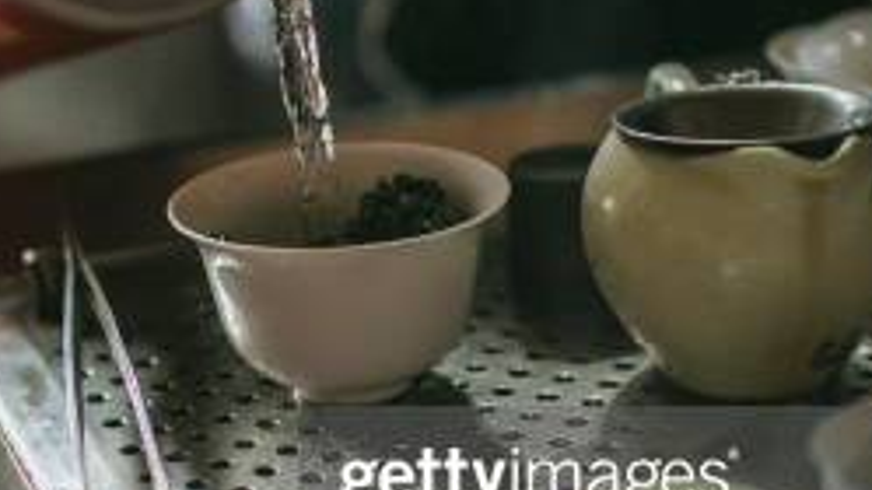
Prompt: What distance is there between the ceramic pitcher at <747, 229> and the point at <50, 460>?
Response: Close to 19.2 cm.

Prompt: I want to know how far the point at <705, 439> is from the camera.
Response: The camera is 73.4 cm from the point at <705, 439>.

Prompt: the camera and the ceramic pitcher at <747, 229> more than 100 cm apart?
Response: No.

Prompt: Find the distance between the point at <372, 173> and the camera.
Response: 80.6 cm from the camera.

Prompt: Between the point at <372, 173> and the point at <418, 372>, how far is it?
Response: Close to 6.9 cm.

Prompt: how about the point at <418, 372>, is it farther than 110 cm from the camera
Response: No.

